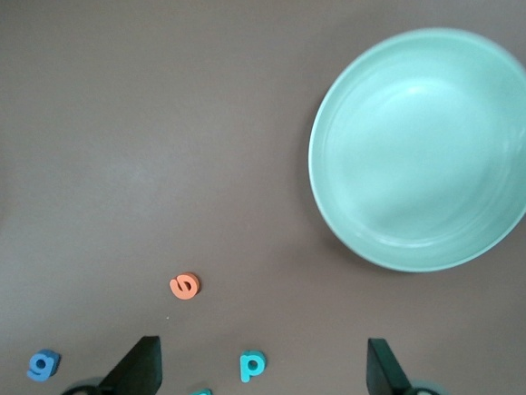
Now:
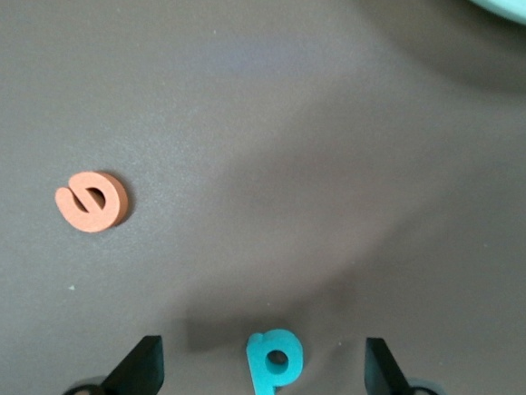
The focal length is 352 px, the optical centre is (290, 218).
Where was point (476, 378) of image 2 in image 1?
[342, 386]
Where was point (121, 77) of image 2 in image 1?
[205, 236]
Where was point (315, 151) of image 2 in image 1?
[284, 280]
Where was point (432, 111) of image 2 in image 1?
[337, 272]
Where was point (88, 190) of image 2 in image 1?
[184, 282]
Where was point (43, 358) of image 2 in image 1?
hidden
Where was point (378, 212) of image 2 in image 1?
[308, 309]
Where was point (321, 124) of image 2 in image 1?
[288, 269]
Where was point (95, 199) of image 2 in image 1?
[186, 286]
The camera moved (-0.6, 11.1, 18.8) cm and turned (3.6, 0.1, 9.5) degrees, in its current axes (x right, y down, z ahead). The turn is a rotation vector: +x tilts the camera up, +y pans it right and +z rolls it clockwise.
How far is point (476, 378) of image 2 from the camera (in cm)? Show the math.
Match in image 1: (342, 386)
Lens distortion: small
Corrected for the turn = (342, 386) rotated by (-3.6, -0.1, -9.5) degrees = (373, 403)
Disparity in x = 373 - 476 = -103 px
Pixels from centre = 373 - 290 = 83 px
Depth = (focal length · move right - pixels from centre · move ahead) / disparity = (352 · (-0.6) - 83 · 18.8) / (-103) = (-211.2 - 1560.4) / (-103) = -1771.6 / (-103) = 17.2 cm
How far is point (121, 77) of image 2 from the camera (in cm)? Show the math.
Match in image 1: (205, 236)
Lens distortion: small
Corrected for the turn = (205, 236) rotated by (-3.6, -0.1, -9.5) degrees = (210, 272)
Disparity in y = 272 - 77 = 195 px
Pixels from centre = 272 - 218 = 54 px
Depth = (focal length · move down - pixels from centre · move ahead) / disparity = (352 · 11.1 - 54 · 18.8) / 195 = (3907.2 - 1015.2) / 195 = 2892 / 195 = 14.8 cm
